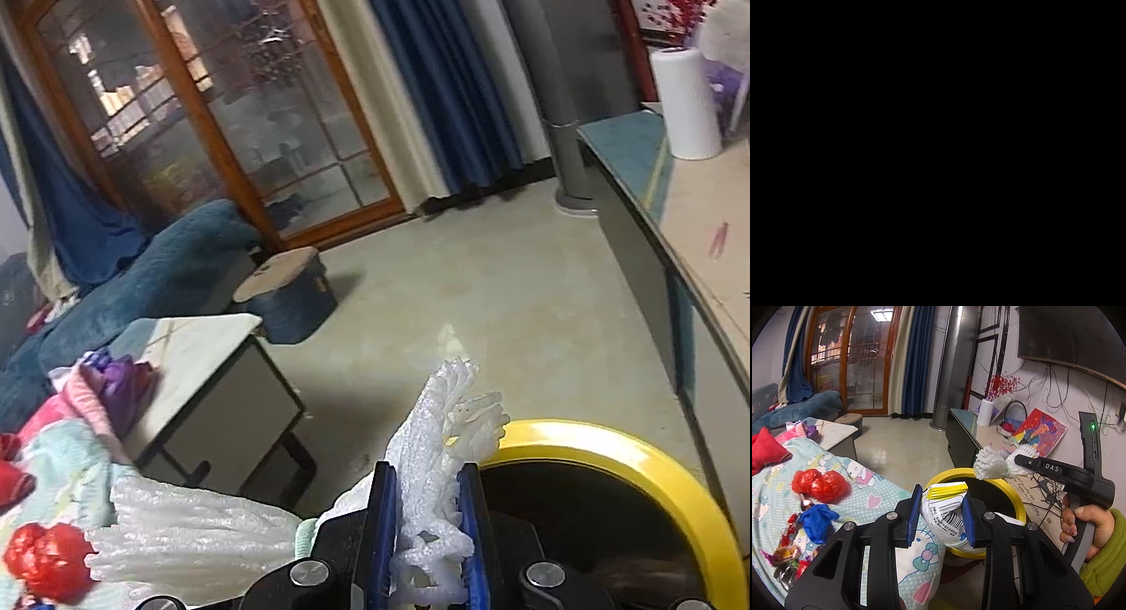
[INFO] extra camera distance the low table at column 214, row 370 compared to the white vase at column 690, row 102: 9.1 inches
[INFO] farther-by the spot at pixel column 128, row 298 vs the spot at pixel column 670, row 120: 38.6 inches
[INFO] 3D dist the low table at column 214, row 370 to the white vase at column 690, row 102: 37.9 inches
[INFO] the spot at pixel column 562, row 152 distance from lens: 61.9 inches
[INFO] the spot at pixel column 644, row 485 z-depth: 9.4 inches
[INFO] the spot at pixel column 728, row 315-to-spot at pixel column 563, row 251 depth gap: 42.3 inches
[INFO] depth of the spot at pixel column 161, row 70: 87.7 inches
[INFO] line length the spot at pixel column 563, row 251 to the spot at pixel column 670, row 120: 31.3 inches
